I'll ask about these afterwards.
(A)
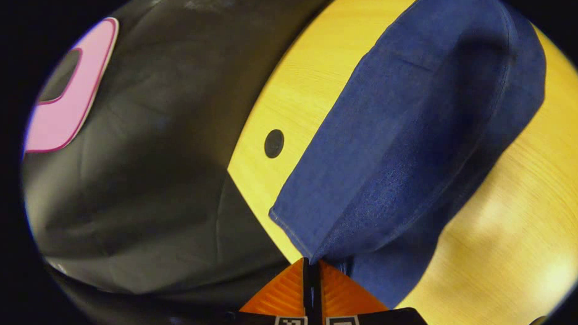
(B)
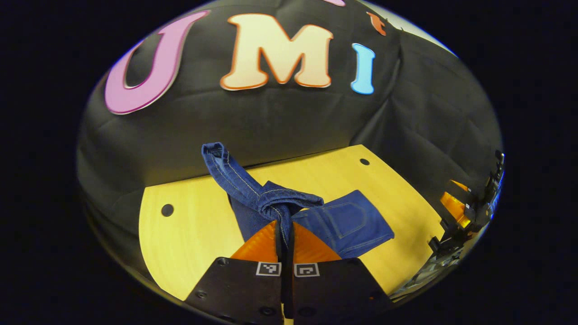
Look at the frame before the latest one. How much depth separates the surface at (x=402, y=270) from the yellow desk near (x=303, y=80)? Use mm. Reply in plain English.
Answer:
The yellow desk near (x=303, y=80) sits deeper in the scene than the surface at (x=402, y=270), by 174 millimetres.
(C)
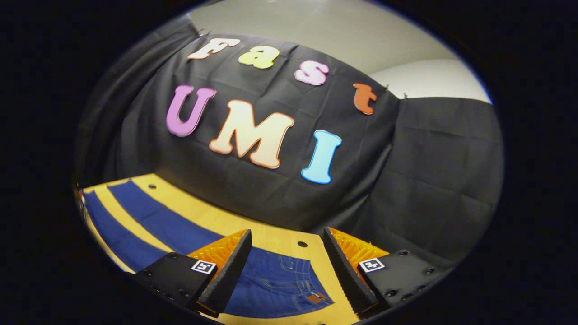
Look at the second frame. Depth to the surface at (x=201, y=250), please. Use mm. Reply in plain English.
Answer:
From where the picture was taken, the surface at (x=201, y=250) is about 254 millimetres away.
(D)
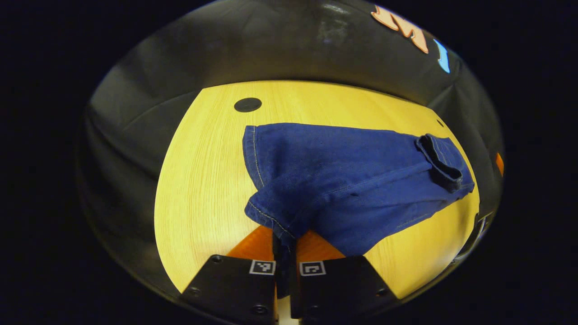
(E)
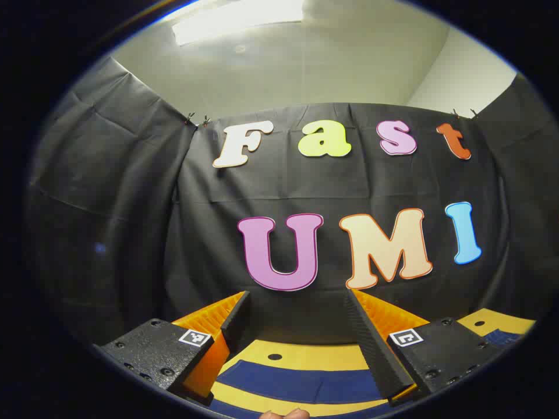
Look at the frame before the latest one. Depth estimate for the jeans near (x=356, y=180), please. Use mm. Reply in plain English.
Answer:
The jeans near (x=356, y=180) appears at a camera distance of 155 millimetres.
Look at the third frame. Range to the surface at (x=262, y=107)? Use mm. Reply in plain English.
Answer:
The camera sees the surface at (x=262, y=107) at a depth of 675 millimetres.
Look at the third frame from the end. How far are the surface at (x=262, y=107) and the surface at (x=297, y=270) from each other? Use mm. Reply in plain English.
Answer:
The direct distance between the surface at (x=262, y=107) and the surface at (x=297, y=270) works out to 848 millimetres.
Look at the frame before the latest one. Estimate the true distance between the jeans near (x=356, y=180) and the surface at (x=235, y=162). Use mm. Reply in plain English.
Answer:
The direct distance between the jeans near (x=356, y=180) and the surface at (x=235, y=162) works out to 152 millimetres.
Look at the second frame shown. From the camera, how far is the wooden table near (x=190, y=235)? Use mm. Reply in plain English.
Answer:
The range from the camera to the wooden table near (x=190, y=235) is 278 millimetres.
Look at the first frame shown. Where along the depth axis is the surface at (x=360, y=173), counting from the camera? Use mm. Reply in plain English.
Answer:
Seen from the camera, the surface at (x=360, y=173) lies at a depth of 207 millimetres.
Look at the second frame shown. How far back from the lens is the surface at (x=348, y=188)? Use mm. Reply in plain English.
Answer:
The distance between the lens and the surface at (x=348, y=188) is 487 millimetres.
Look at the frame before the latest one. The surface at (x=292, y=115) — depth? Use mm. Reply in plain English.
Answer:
Relative to the camera, the surface at (x=292, y=115) sits at a depth of 237 millimetres.
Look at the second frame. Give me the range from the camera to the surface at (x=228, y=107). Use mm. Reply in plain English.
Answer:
The distance from the camera to the surface at (x=228, y=107) is 310 millimetres.
